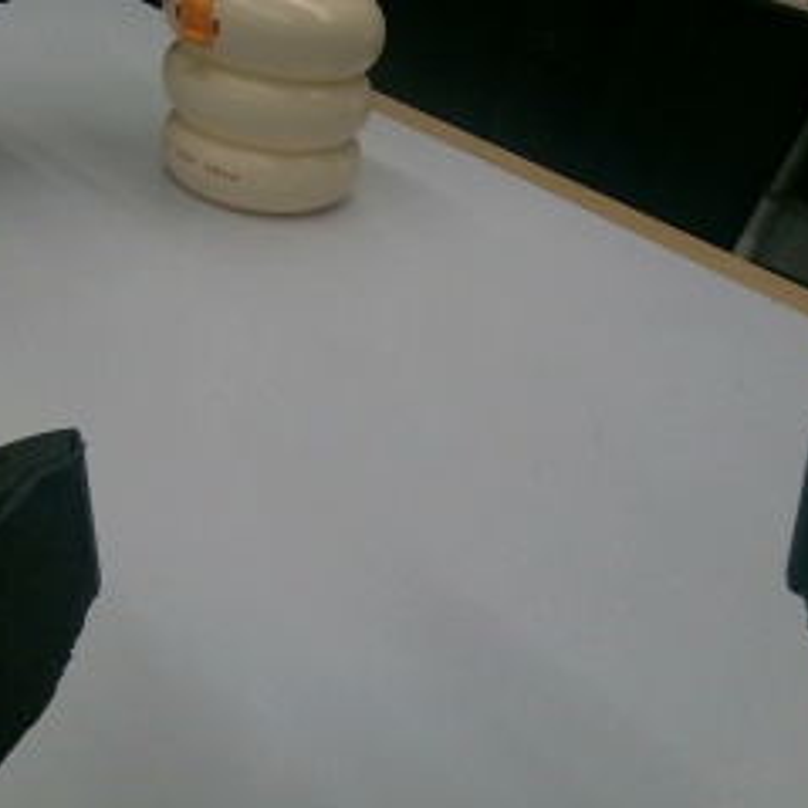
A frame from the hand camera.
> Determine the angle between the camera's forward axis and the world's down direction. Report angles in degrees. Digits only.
53
